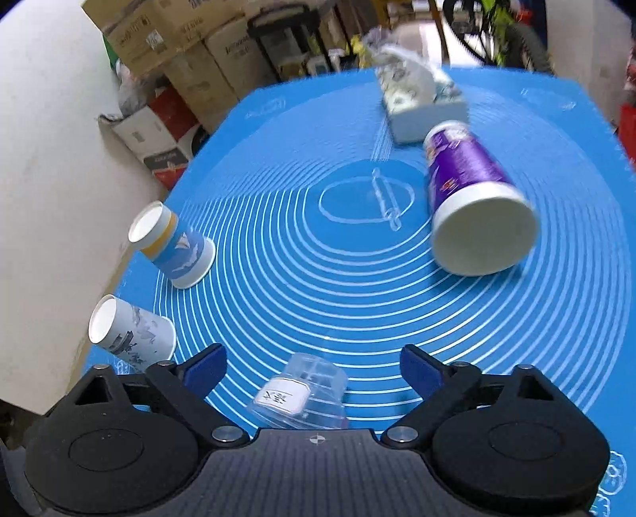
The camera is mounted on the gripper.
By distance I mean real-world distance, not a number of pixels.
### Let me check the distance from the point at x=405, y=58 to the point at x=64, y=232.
1233 mm

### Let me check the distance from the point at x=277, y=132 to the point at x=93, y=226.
1020 mm

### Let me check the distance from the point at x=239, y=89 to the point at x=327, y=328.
793 mm

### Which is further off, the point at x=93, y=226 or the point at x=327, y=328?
the point at x=93, y=226

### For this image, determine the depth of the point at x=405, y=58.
247 mm

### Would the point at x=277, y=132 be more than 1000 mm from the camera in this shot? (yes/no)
no

